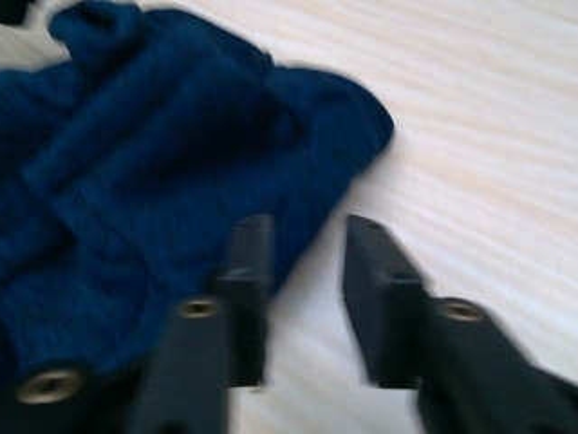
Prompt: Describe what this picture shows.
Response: A crumpled dark blue cloth lies on a pale wood-grain surface, with black gripper fingers in front of it.

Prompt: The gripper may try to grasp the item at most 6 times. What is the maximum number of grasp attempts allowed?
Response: At most 6 grasp attempts are allowed.

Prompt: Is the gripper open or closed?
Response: It is open.

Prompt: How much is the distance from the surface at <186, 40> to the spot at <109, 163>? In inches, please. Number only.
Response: 2.4

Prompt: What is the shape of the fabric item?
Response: It is an irregular, crumpled shape with folds and a rounded edge.

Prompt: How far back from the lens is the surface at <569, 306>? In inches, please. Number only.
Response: 6.2

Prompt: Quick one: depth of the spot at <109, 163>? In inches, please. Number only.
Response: 6.1

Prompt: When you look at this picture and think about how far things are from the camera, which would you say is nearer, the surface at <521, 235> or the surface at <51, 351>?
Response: surface at <51, 351>

